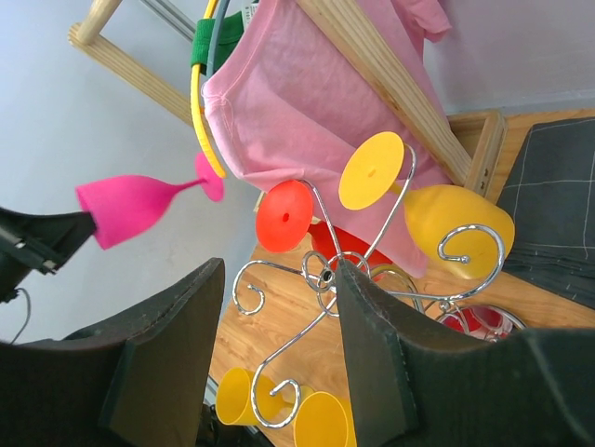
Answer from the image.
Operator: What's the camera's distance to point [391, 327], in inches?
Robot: about 3 in
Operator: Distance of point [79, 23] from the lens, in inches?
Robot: about 25 in
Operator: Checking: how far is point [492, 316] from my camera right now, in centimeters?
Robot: about 50 cm
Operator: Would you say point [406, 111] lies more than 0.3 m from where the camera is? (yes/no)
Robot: yes
